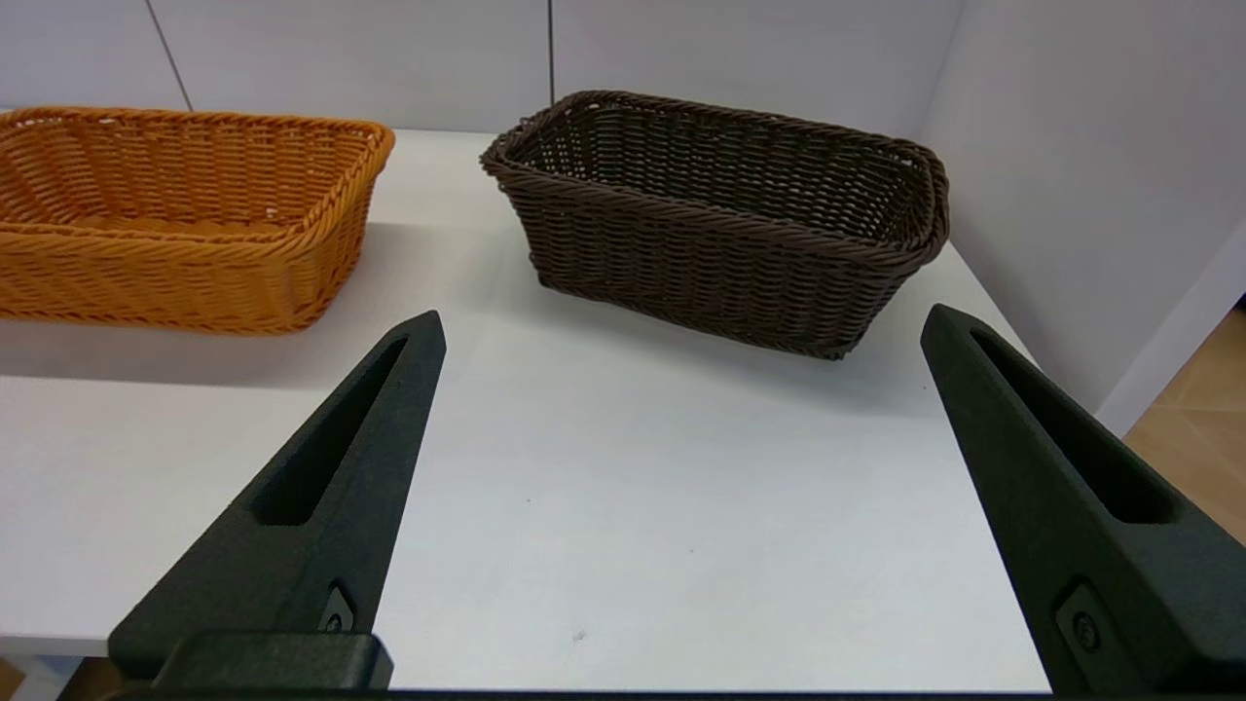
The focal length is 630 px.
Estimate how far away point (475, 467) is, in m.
0.332
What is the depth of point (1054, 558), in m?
0.083
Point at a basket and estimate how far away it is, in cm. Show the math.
Pixel: (742, 222)
Endpoints: (497, 178), (929, 260)
Span in the image = sqrt((929 - 497)^2 + (260 - 178)^2) = 440 px
Real span: about 25.4 cm
Distance = focal length * real span / span in the image = 630 * 25.4 / 440 = 36.4 cm
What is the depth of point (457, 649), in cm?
25.7
